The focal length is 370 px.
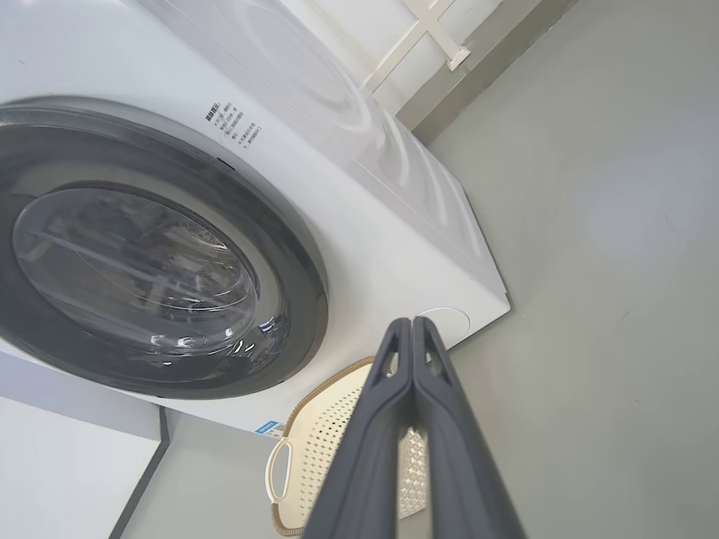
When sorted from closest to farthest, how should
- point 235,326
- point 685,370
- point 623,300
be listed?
point 685,370, point 623,300, point 235,326

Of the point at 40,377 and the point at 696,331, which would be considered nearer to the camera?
the point at 696,331

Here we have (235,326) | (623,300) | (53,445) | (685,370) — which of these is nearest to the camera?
(685,370)

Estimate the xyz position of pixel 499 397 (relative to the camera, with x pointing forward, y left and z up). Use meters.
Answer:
(0.510, -0.199, -0.184)

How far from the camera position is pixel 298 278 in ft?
1.430

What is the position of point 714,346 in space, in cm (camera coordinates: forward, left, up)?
(33.3, -36.1, -8.0)

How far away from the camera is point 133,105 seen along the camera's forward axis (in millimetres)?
350

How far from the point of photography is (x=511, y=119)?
0.845 metres

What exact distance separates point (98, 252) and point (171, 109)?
0.231 metres

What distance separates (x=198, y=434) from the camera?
4.791 feet

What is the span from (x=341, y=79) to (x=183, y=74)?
1.008ft

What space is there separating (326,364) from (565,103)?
2.288ft

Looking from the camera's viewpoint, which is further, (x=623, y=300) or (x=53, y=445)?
(x=53, y=445)

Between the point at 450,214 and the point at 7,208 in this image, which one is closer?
the point at 7,208

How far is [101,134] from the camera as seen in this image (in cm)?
33.0

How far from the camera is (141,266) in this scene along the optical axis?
1.632 feet

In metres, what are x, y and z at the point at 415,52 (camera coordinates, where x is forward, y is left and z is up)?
(1.062, -0.162, 0.637)

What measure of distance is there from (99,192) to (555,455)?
1.910ft

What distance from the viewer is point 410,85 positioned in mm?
1129

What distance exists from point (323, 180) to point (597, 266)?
0.390 m

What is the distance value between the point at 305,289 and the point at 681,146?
552 millimetres

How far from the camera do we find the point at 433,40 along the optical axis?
3.332 feet

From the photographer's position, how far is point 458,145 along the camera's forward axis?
98.6 centimetres
